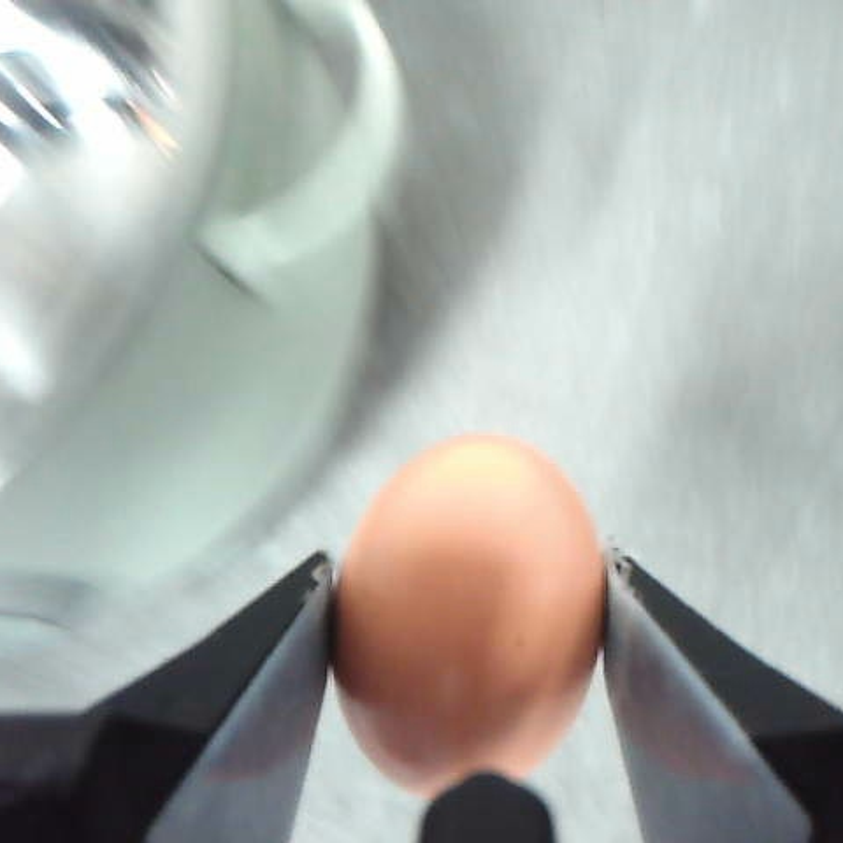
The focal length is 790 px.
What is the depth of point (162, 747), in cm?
6.9
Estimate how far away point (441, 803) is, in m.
0.07
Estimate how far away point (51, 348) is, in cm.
16.4
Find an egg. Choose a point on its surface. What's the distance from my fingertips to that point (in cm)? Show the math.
Where the fingertips would meet: pixel (476, 571), depth ≈ 13.4 cm
Egg: pixel (469, 615), depth ≈ 10.6 cm
Forward = object depth - fingertip depth = 10.6 - 13.4 = -2.8 cm
Right of the fingertips ≈ -0.1 cm
Down from the fingertips ≈ 0.0 cm
Straight-line distance = sqrt(forward^2 + right^2 + down^2) = sqrt((-2.8)^2 + (-0.1)^2 + 0.0^2) = 2.8 cm
